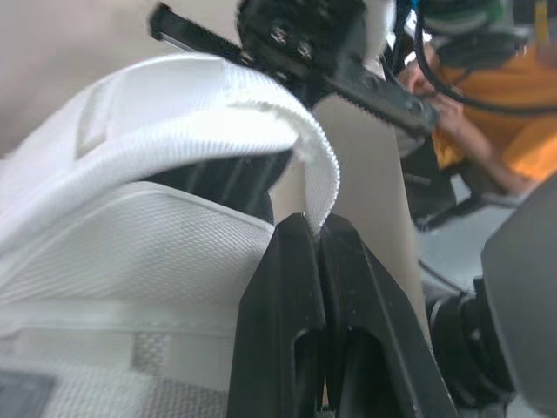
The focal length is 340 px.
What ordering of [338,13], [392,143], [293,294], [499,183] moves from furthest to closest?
[499,183]
[392,143]
[338,13]
[293,294]

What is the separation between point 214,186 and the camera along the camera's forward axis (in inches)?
4.13

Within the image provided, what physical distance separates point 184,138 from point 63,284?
1.61 inches

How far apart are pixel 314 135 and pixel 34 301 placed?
0.228 feet

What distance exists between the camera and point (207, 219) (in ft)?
0.291

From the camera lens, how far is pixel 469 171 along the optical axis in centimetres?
96.3

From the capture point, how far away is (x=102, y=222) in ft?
0.250

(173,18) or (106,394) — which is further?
(173,18)

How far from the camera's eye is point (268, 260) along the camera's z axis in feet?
0.238

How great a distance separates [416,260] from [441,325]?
14.1 cm

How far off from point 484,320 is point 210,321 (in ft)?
0.980

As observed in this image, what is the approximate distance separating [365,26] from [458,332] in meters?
0.289

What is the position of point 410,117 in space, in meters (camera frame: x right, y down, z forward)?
(0.046, -0.033, 0.122)

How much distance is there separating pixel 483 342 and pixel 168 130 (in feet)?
1.080

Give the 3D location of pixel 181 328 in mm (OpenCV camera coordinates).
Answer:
(-22, 26, 76)

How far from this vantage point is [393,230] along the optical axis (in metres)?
0.239

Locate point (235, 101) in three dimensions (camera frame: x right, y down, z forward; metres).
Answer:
(-0.009, -0.022, 0.071)

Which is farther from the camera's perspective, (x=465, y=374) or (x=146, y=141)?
(x=465, y=374)

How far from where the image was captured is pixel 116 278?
0.249ft

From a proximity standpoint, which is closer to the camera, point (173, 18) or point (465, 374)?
point (173, 18)

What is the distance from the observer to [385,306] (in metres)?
0.061

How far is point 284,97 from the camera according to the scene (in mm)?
76

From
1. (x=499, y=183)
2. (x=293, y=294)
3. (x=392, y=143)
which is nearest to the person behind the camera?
(x=293, y=294)
